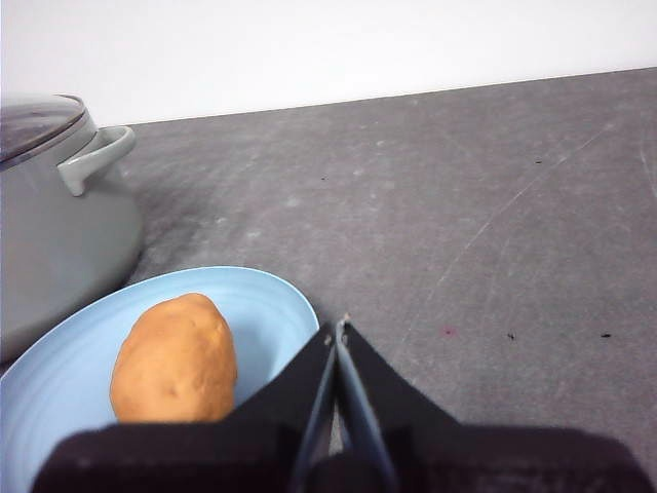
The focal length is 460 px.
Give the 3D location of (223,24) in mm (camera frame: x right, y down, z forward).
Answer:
(-179, -349, 734)

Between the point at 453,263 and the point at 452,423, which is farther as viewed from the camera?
the point at 453,263

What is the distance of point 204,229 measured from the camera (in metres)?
0.47

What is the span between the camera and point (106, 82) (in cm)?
82.8

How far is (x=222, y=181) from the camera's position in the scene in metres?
0.56

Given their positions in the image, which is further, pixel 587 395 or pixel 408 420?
pixel 587 395

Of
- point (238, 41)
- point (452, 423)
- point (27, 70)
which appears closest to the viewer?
point (452, 423)

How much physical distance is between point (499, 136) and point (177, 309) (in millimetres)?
424

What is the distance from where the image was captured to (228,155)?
63.4cm

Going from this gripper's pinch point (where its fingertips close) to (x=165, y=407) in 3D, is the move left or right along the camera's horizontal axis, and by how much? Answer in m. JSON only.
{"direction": "left", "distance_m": 0.080}

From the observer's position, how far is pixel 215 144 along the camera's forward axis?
2.249 feet

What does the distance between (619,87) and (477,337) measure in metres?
0.50

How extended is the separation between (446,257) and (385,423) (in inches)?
11.60

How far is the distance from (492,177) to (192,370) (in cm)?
34.5

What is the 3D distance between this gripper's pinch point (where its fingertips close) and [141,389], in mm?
136

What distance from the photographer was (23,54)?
823 millimetres

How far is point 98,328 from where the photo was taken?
334 mm

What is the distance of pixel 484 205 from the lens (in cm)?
41.6

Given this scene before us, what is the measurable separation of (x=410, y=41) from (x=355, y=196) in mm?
352

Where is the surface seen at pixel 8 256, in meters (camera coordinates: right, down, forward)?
(-0.209, 0.007, 0.296)

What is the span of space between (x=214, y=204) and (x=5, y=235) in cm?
23.5

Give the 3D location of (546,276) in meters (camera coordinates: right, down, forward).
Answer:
(0.146, 0.022, 0.324)

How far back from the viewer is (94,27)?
0.77 m

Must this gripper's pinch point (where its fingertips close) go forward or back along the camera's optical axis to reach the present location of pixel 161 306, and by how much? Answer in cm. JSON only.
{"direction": "forward", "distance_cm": 13.4}

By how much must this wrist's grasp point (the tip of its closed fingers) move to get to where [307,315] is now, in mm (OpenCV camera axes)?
(-19, 20, 168)

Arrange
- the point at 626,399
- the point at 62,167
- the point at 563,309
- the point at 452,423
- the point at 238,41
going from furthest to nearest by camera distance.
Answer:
the point at 238,41 > the point at 62,167 > the point at 563,309 > the point at 626,399 > the point at 452,423

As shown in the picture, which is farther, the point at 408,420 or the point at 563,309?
the point at 563,309
